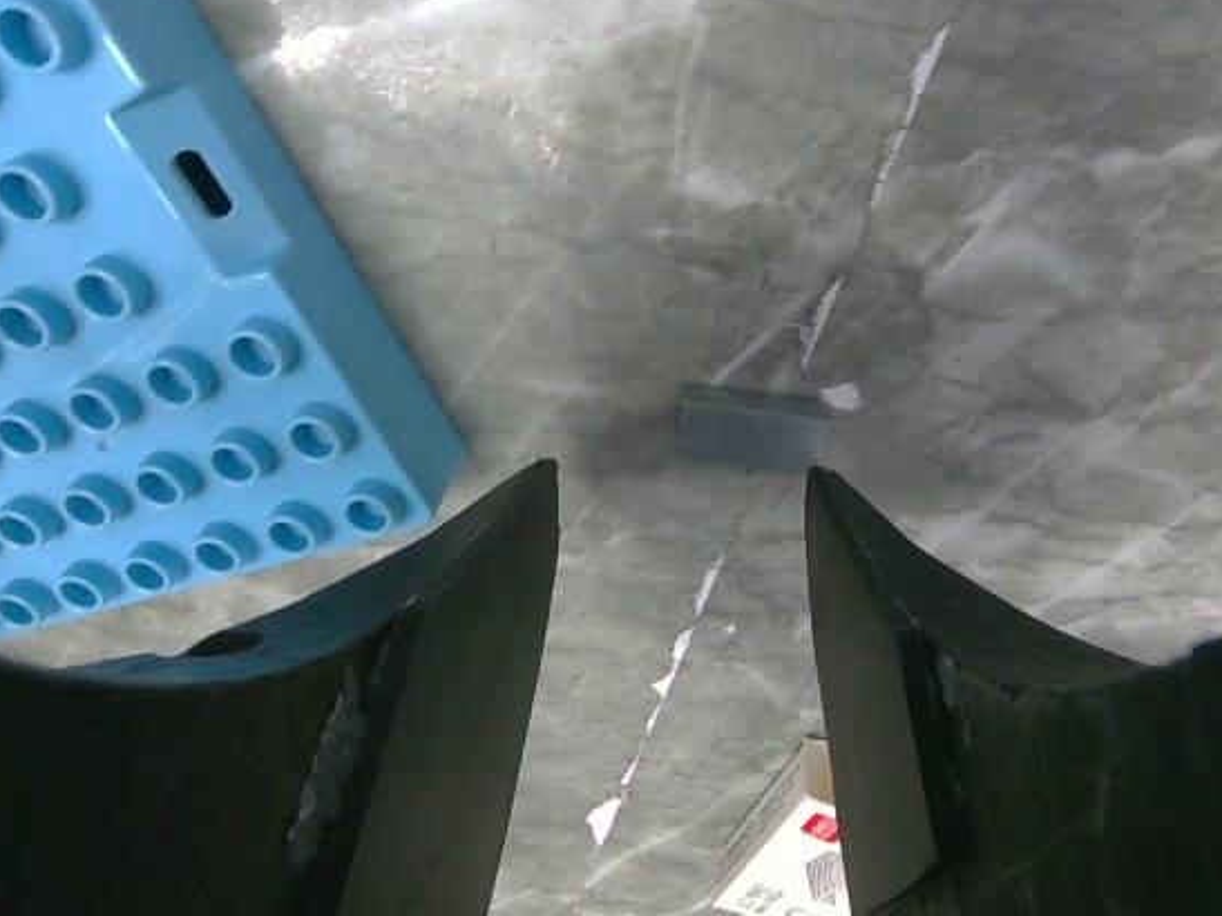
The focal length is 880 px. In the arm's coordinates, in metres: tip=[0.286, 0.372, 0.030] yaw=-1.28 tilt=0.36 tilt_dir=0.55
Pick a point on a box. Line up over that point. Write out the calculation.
Box: pixel (778, 865)
Going straight down, the gripper lands at: (686, 443)
Offset right in the image ≈ 0.021 m
Offset up in the image ≈ -0.108 m
Image right, in the arm's axes = (cos(yaw), sin(yaw)) = (cos(-1.28), sin(-1.28)) = (0.287, -0.958)
Image up, in the arm's axes = (-sin(yaw), cos(yaw)) = (0.958, 0.287)
Move = offset right × image right + offset up × image up = 0.021 × (0.287, -0.958) + (-0.108) × (0.958, 0.287) = (-0.097, -0.051) m
Goal = tip + move = (0.286, 0.372) + (-0.097, -0.051) = (0.189, 0.321) m
Length of the move = √((-0.097)² + (-0.051)²) = 0.110 m
Lined up before the move (within 0.02 m)? 0.110 ≥ 0.02, so no
